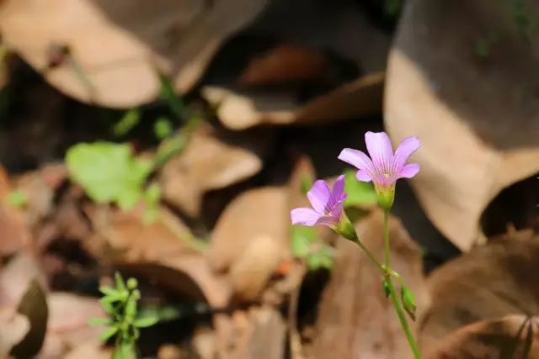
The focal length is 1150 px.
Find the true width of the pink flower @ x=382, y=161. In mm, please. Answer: 16
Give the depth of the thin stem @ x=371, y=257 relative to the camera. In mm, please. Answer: 238
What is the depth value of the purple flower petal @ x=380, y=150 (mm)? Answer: 233
